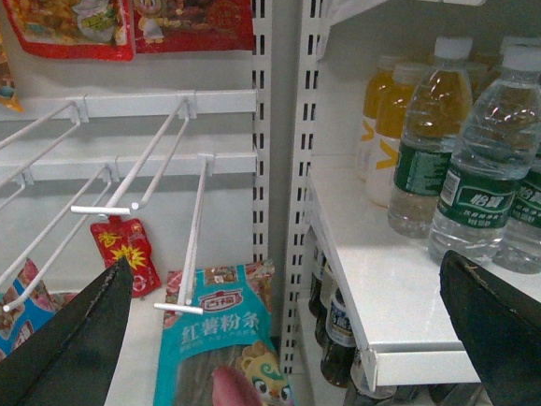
In the end effector's own frame, reaching the red snack packs takes a move of 2.9 inches to the left, 1.5 inches up and 15.9 inches forward.
The Euclidean distance from the gripper fingertips to the yellow drink bottles is 15.9 inches.
